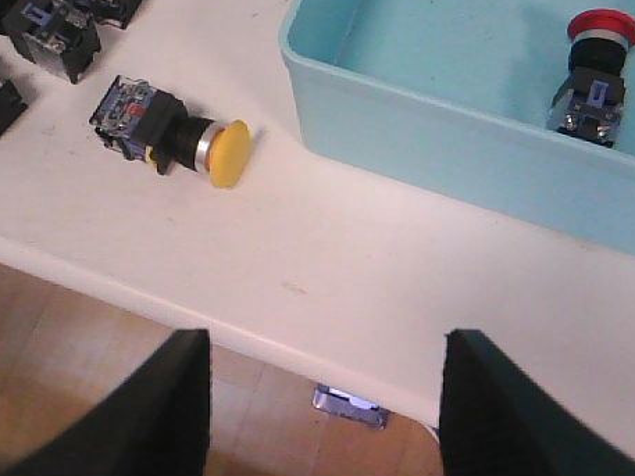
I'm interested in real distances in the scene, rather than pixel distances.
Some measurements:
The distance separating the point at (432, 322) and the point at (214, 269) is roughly 11.9 centimeters.
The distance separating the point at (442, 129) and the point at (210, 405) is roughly 23.9 centimeters.
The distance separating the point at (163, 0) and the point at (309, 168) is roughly 14.5 centimeters.
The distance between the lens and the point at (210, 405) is 9.0 centimeters.
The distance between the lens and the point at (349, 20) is 40.9 centimeters.
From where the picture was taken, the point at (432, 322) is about 36.1 centimeters away.
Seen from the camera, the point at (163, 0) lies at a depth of 42.2 centimeters.
